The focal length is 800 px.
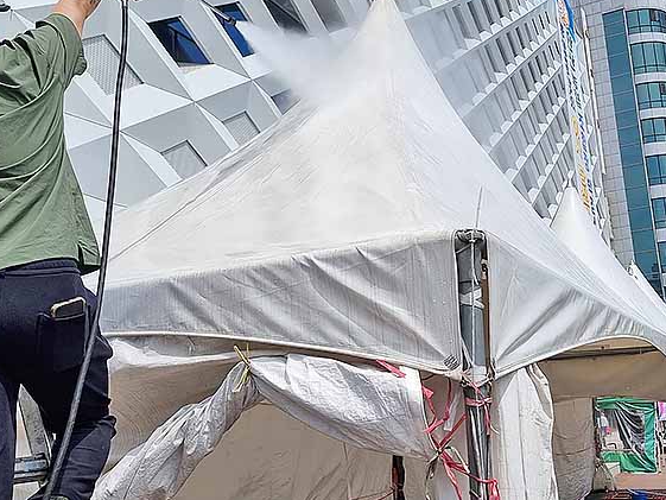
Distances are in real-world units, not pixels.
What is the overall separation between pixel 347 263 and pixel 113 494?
137 centimetres

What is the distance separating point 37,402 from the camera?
2127 millimetres

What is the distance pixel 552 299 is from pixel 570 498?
11670 millimetres

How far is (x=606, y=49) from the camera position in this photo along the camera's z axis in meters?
61.5

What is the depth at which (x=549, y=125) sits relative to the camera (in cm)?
3926

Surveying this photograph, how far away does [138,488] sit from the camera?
3348 mm

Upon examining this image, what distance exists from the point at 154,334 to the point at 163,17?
9948 mm

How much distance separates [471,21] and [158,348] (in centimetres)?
2953

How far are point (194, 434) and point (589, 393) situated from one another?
20.8 feet

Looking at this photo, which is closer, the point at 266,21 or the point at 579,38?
the point at 266,21

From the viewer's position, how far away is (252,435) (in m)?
5.29

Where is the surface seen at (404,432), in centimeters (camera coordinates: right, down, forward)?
(28, 72, 312)

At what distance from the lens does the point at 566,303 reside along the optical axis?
3953 mm

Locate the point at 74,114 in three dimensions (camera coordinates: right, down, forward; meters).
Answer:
(-3.23, -1.69, 10.28)

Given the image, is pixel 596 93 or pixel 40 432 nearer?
pixel 40 432

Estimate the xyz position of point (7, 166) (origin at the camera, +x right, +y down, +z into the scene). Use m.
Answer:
(-0.83, -0.21, 2.10)

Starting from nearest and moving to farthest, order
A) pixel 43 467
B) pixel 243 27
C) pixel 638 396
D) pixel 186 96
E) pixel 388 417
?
1. pixel 43 467
2. pixel 388 417
3. pixel 243 27
4. pixel 638 396
5. pixel 186 96

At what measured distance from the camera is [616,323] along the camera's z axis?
4.60 metres

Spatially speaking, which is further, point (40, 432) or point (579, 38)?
point (579, 38)

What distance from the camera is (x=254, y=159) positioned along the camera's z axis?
196 inches

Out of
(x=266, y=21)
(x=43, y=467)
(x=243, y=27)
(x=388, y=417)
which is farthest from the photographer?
(x=266, y=21)

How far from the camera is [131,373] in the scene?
370 cm

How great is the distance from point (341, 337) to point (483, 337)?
0.59m
